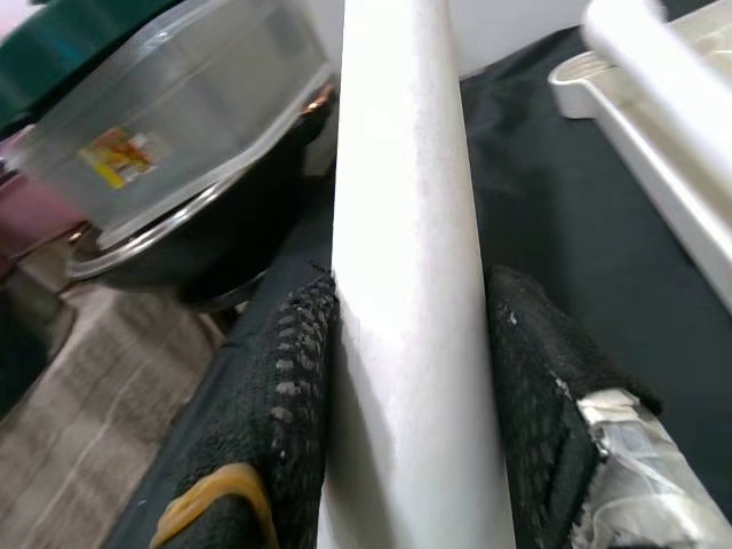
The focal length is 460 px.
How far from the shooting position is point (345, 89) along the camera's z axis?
11.6cm

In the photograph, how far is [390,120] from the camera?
0.102 m

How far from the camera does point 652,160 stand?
215mm

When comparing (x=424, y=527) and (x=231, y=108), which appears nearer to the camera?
(x=424, y=527)

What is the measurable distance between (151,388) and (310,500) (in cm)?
65.0

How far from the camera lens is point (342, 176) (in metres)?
0.106

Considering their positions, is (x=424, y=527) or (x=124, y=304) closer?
(x=424, y=527)

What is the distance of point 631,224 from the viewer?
22.9cm

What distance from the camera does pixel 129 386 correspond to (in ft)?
1.996

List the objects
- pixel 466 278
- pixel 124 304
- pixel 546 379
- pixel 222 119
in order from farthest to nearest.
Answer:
pixel 124 304, pixel 222 119, pixel 466 278, pixel 546 379

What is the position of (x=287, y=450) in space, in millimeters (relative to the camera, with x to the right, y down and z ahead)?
(-10, 23, 59)

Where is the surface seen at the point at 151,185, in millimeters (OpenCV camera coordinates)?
(-215, -82, 457)

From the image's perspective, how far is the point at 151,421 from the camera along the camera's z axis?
626 mm

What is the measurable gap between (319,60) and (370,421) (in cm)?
53.3

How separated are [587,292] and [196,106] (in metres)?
0.343

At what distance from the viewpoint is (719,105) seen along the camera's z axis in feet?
0.573

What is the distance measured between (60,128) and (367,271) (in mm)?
453

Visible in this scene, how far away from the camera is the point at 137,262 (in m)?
0.439

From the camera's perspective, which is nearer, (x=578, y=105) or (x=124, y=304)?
(x=578, y=105)

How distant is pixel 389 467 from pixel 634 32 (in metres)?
0.260

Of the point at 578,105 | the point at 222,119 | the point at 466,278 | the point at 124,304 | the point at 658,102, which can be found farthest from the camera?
the point at 124,304

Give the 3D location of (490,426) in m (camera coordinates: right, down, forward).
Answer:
(0.022, 0.028, 0.080)

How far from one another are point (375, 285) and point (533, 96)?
1.178ft
